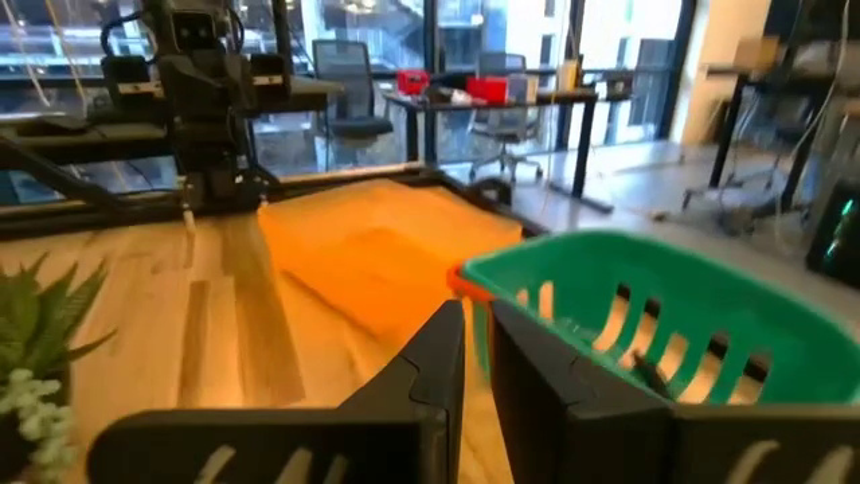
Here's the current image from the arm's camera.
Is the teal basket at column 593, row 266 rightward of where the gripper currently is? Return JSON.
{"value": true}

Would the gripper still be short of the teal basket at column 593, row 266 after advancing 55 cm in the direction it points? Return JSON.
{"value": false}

